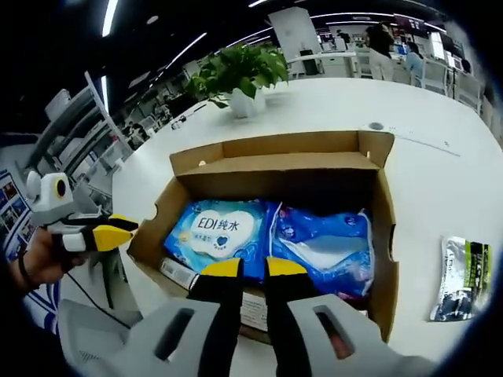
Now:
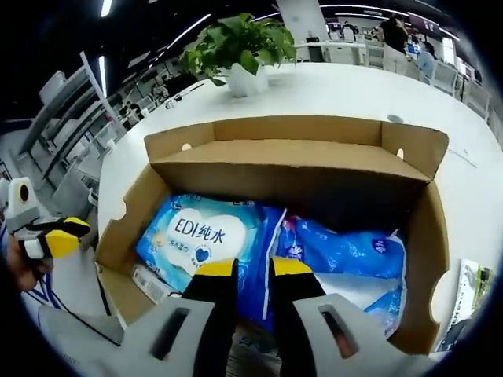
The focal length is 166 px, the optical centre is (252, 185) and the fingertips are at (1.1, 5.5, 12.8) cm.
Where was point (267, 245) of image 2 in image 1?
[268, 228]
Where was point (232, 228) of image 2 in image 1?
[243, 219]
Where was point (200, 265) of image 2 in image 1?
[220, 248]
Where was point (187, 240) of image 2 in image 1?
[209, 232]
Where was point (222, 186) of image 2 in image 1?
[234, 190]
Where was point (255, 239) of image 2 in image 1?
[261, 226]
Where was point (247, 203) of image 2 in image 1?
[253, 201]
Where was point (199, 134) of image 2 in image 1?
[211, 153]
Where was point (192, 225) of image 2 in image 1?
[213, 221]
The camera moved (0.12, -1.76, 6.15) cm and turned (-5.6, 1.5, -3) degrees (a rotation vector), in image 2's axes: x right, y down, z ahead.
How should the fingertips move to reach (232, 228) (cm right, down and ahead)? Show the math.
Same point in image 1: (243, 219)
Lens distortion: small
With the camera's turn undone = (243, 219) rotated by (5.6, -1.5, 3) degrees = (237, 202)
Disparity in y = 202 - 228 = -26 px
Pixels from centre = 202 - 185 = 17 px
Depth = (focal length × move down - pixels from centre × move ahead) / disparity = (166 × (-1.76) - 17 × 6.15) / (-26) = (-292.16 - 104.55) / (-26) = -396.71 / (-26) = 15.3 cm
Right of the camera = (x - centre x) × depth / focal length = (232 - 252) × 15.3 / 166 = -1.8 cm
Down from the camera = (y - centre y) × depth / focal length = (228 - 185) × 15.3 / 166 = 4.0 cm
Offset = (right, down, depth) - fingertips = (-1.8, 4.0, 15.3) - (1.1, 5.5, 12.8) = (-2.9, -1.5, 2.5) cm
If I closed now, would that point be between the fingertips? no
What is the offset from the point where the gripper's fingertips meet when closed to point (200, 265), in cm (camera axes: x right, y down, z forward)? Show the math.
Same point in image 1: (220, 248)
Lens distortion: too large to triangulate
Depth by eye ≈ 13.7 cm
Right of the camera ≈ -4.9 cm
Down from the camera ≈ 7.6 cm
Offset = (right, down, depth) - fingertips = (-4.9, 7.6, 13.7) - (1.1, 5.5, 12.8) = (-6.0, 2.1, 0.9) cm
If I closed now, would that point be between the fingertips? no
